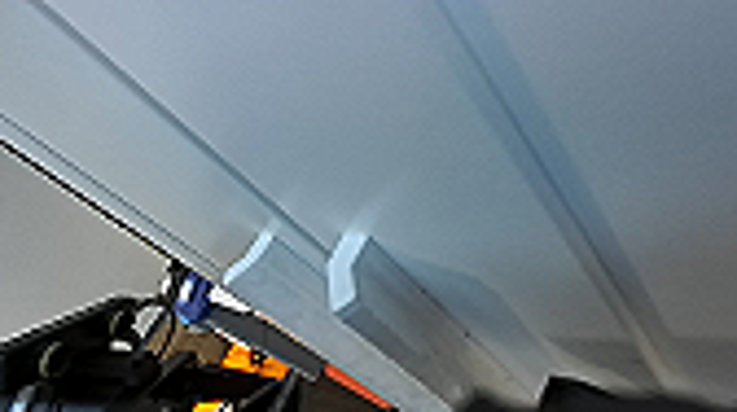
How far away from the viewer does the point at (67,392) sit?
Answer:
Close to 256 millimeters.
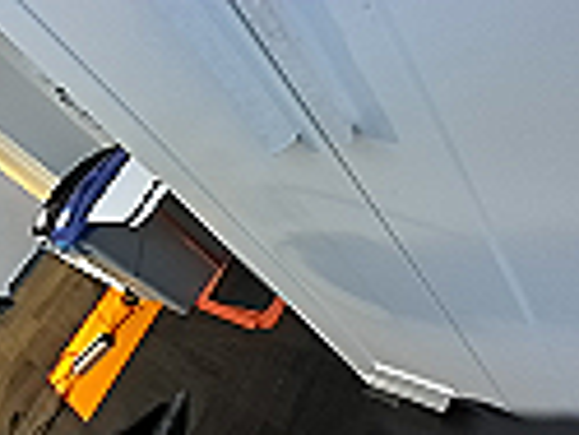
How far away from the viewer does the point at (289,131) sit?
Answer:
Close to 395 millimeters.
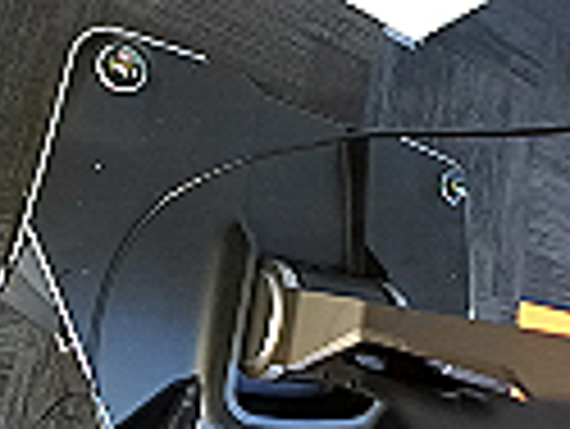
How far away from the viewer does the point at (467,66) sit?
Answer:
Close to 1176 millimeters.
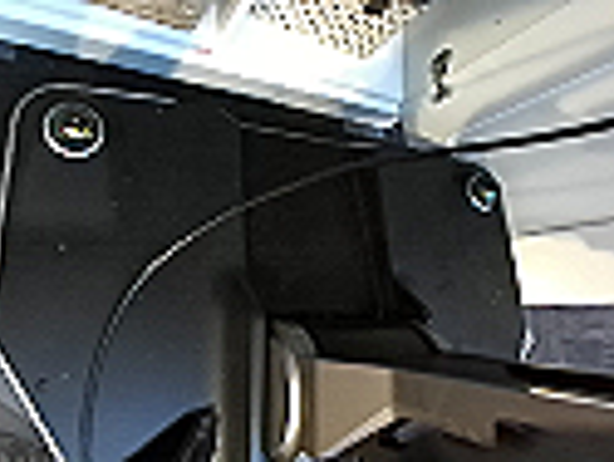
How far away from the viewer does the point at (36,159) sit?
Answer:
Close to 387 millimeters.
